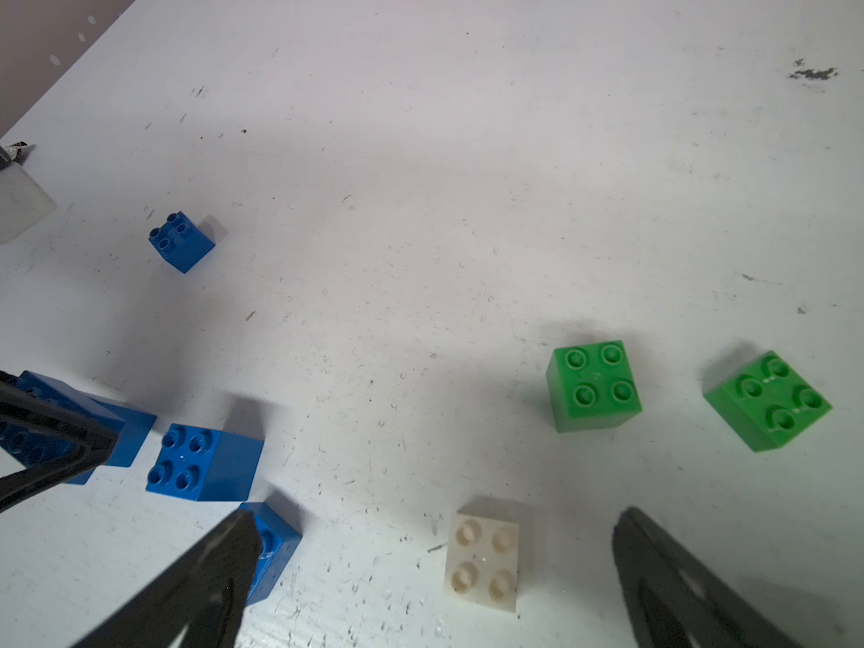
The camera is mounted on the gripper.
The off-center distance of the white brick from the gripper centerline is 20 millimeters right.
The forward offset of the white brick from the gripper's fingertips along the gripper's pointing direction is 37 millimeters.
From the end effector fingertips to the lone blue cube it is 284 millimeters.
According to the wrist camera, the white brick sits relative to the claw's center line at 73 millimeters down.
